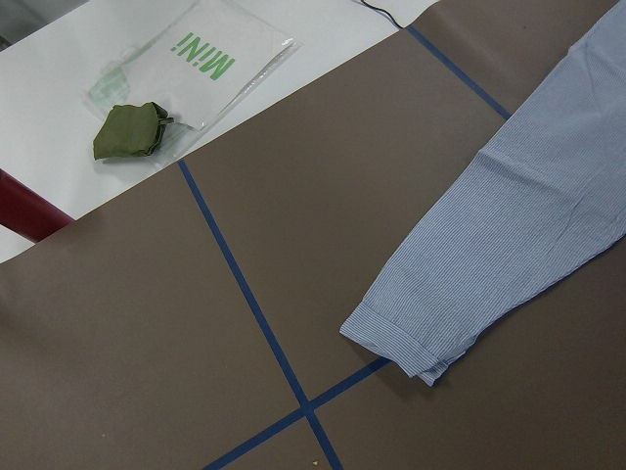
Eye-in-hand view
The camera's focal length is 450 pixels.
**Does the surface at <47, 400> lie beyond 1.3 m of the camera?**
No.

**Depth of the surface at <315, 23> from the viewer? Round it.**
0.89 m.

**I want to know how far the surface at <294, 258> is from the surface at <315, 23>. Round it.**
0.55 m.

